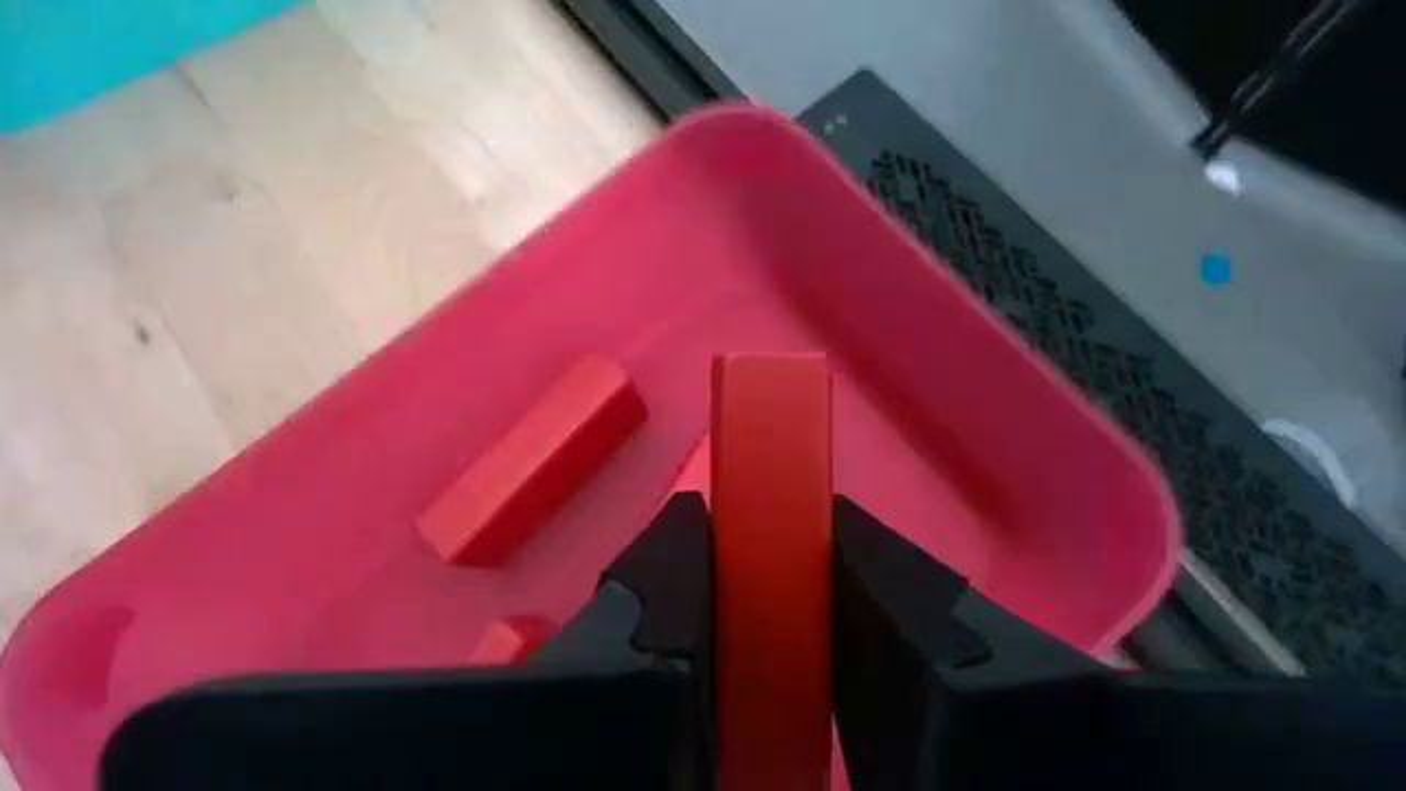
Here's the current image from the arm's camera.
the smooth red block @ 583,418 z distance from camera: 7 in.
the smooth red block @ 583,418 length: 2 in.
